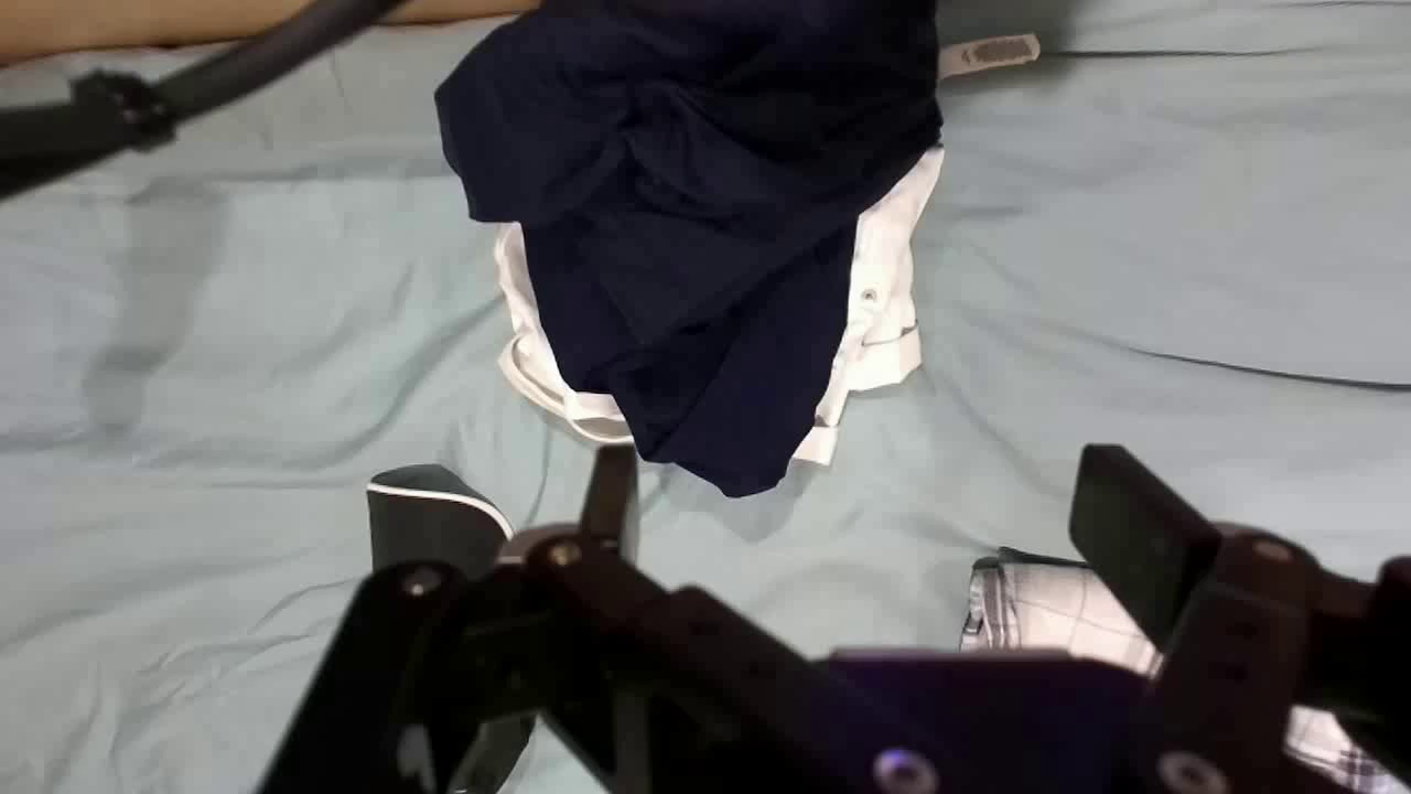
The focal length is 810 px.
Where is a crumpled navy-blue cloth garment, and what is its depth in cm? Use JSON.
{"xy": [706, 255], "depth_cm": 43.8}
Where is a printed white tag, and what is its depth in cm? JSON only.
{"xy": [992, 54], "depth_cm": 47.4}
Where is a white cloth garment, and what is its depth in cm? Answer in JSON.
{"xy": [882, 291], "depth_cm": 49.5}
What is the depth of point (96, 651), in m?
0.754
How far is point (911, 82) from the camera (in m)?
0.434
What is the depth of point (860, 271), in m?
0.489
